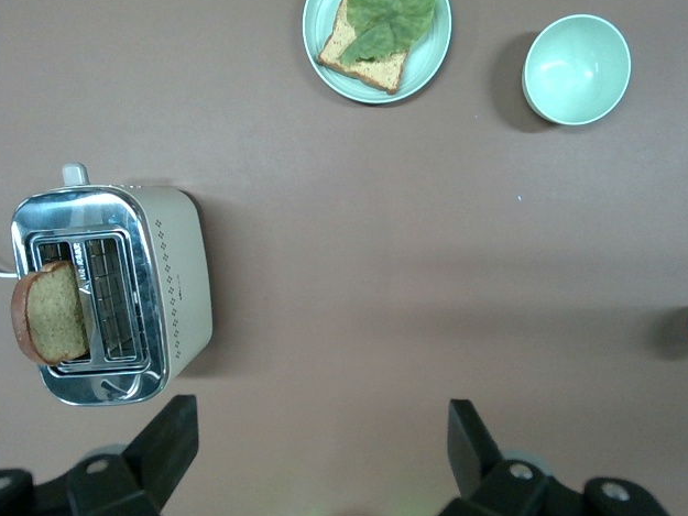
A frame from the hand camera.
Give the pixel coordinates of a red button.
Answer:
Not visible
Report the depth value at pixel (208, 186). I need it in centimeters. No need to be exact. Say it as you would aloud.
Answer:
Sixty-two centimetres
At what distance from the camera does pixel (478, 26) appear (centimeters)? No need to be exact. Say it as you would aloud.
Answer:
Fifty-eight centimetres
between pixel (658, 227) and the toaster which is further from camera
Answer:
Pixel (658, 227)
